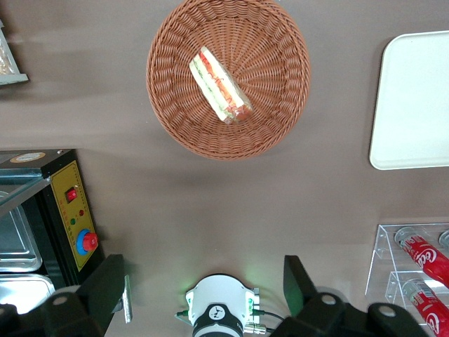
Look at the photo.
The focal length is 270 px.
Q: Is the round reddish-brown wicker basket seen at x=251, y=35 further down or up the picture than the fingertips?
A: The round reddish-brown wicker basket seen at x=251, y=35 is further up in the picture.
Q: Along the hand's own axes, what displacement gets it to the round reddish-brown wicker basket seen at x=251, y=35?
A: 6.0 cm to the right, 24.2 cm up and 37.2 cm forward to get there.
